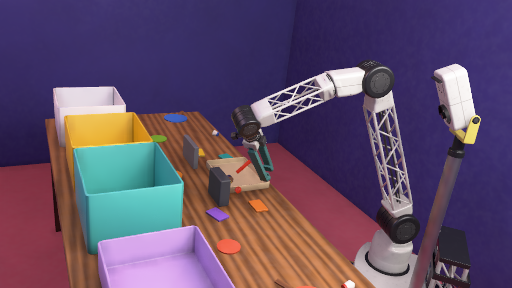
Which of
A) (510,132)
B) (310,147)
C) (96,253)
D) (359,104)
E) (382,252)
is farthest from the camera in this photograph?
(310,147)

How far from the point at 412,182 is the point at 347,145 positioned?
0.73 meters

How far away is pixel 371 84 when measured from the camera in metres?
1.65

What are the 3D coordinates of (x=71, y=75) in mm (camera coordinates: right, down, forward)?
(-1467, -545, 3556)

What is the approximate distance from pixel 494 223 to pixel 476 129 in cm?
124.7

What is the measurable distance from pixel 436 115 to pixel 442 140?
163 mm

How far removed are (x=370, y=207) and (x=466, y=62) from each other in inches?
52.66

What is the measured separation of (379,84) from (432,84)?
136.1 centimetres

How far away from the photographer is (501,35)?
240.2 centimetres

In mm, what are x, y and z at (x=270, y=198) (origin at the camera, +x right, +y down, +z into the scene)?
(67, 253, 2076)

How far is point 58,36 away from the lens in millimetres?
3406

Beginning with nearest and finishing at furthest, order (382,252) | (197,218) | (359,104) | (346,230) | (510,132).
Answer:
1. (197,218)
2. (382,252)
3. (510,132)
4. (346,230)
5. (359,104)

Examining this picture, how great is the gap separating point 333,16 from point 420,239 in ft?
6.18

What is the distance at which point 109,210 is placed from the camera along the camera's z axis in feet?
5.00

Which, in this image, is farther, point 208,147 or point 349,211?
point 349,211

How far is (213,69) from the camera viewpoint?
4.07 meters

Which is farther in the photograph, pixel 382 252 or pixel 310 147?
pixel 310 147

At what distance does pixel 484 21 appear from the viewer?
8.150 ft

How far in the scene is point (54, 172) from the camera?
2.08 metres

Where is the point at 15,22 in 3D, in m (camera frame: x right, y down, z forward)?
(-1.746, -0.882, 3.247)

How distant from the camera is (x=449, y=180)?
5.464 ft

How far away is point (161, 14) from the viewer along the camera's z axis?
3678 mm

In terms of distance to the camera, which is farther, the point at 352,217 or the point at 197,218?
the point at 352,217
